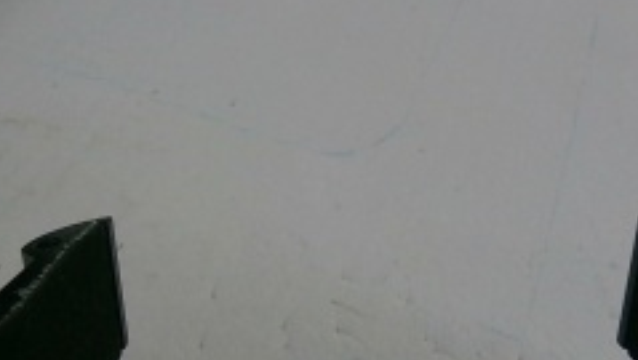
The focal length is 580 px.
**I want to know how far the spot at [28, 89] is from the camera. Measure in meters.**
Around 0.274 meters

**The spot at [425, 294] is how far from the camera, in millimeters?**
Around 202 millimeters

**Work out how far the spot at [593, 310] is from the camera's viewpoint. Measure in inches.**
Around 7.8 inches

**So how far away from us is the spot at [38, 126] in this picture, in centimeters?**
Around 25.7 centimeters

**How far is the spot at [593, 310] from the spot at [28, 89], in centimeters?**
Around 26.0 centimeters

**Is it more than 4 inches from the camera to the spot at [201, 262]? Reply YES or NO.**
YES

